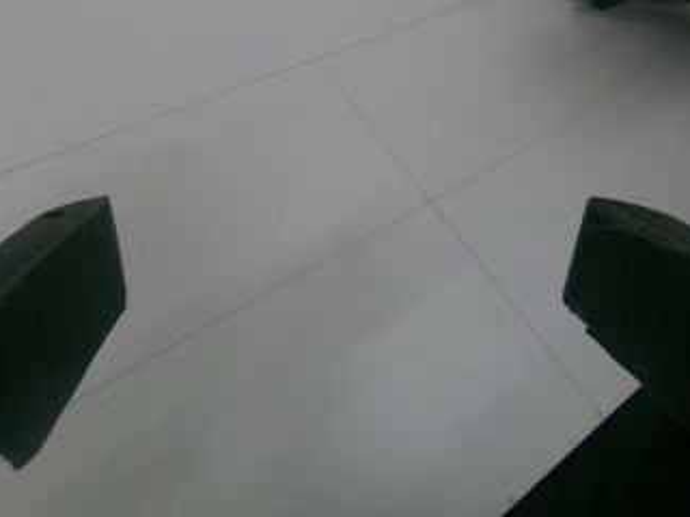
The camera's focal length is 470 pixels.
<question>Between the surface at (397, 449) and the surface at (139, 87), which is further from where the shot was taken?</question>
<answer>surface at (139, 87)</answer>
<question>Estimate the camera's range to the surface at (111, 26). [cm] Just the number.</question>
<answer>21.1</answer>
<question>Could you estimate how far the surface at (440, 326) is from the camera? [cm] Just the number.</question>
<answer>18.5</answer>
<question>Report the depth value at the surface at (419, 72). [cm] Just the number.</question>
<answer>24.0</answer>
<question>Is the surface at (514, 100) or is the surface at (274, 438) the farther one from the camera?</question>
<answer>surface at (514, 100)</answer>
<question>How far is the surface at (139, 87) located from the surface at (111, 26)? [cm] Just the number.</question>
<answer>3.9</answer>
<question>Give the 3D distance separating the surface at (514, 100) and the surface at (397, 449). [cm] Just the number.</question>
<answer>18.3</answer>
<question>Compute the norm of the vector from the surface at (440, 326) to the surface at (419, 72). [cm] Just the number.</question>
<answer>13.3</answer>
